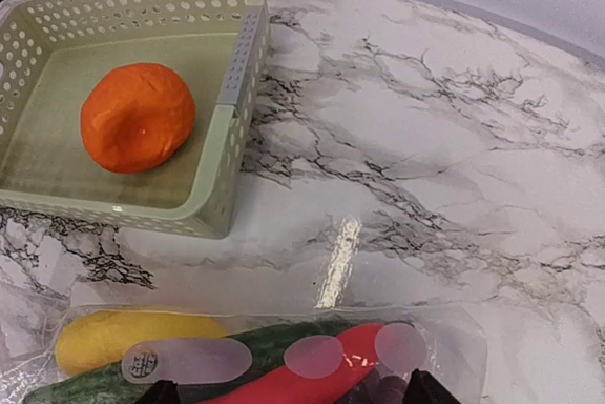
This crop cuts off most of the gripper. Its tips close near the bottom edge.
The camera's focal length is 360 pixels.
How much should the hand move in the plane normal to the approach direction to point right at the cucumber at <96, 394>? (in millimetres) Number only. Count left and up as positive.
[98, -61]
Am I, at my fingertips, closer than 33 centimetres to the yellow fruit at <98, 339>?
Yes.
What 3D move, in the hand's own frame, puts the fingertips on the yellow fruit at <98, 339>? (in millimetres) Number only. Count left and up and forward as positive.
[108, -55, 68]
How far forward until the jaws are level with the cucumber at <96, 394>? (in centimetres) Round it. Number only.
3
